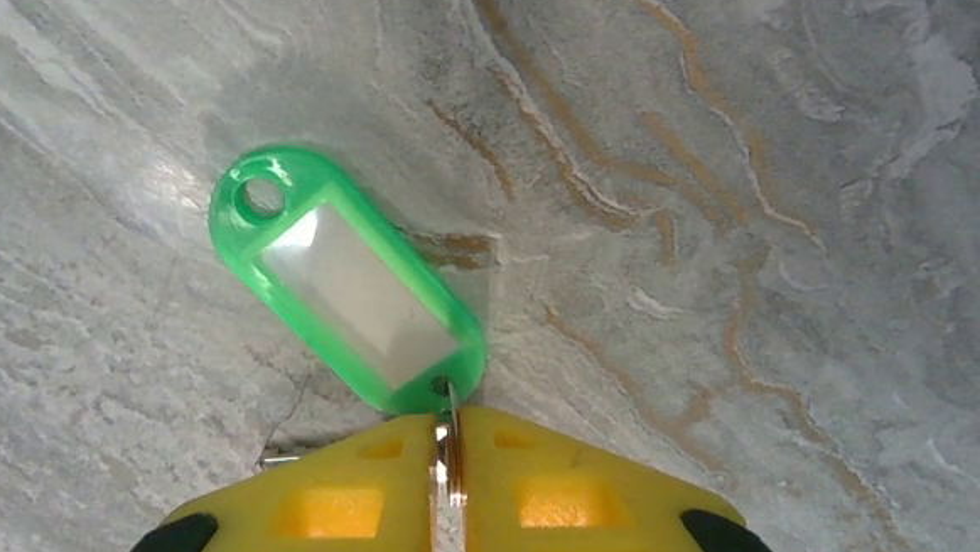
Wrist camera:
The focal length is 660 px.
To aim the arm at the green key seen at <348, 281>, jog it 0.015 meters left and 0.019 meters up.
